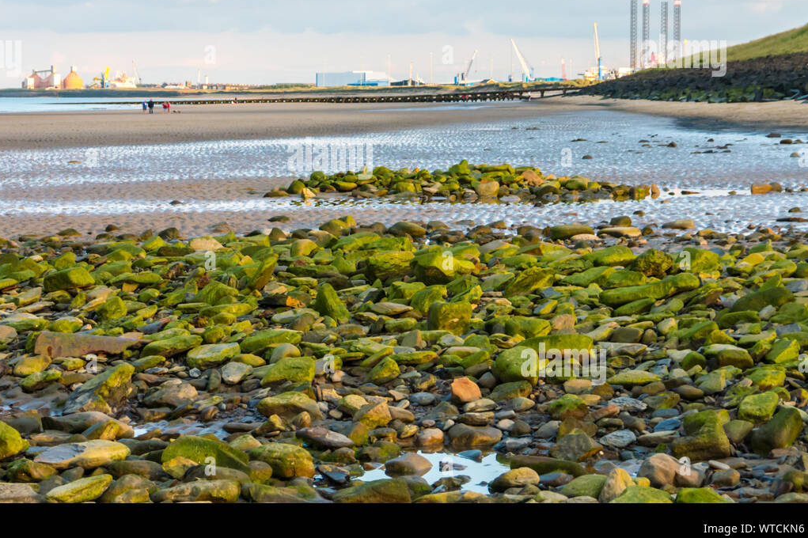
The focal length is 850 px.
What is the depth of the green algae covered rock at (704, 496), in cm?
456.6
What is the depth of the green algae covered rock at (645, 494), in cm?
454.7
